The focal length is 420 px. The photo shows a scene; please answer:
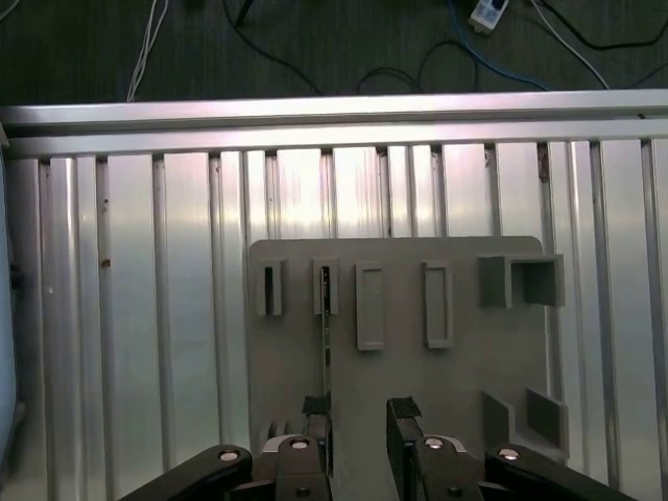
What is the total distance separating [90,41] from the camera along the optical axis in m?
1.135

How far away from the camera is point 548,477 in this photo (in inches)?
3.83

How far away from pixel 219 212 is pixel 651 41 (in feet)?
4.889

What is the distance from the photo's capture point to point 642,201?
304mm

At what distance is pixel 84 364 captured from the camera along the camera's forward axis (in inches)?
11.25

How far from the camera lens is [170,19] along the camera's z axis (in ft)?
3.737

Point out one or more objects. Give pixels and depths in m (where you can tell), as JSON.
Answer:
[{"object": "ribbed aluminium table", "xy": [137, 314], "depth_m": 0.288}, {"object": "grey tray", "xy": [418, 397]}]

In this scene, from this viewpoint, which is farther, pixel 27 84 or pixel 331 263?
pixel 27 84

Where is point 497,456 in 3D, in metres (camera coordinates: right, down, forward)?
(0.043, 0.052, 0.106)

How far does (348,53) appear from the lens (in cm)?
115.1

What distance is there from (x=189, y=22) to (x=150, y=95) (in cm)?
23.2

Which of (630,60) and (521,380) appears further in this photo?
(630,60)

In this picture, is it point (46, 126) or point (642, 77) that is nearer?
point (46, 126)

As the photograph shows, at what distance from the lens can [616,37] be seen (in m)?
1.196

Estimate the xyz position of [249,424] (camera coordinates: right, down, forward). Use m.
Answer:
(-0.057, 0.116, 0.286)

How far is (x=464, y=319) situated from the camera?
0.288 m

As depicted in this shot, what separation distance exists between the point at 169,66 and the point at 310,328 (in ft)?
3.659

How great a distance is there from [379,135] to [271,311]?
146 mm
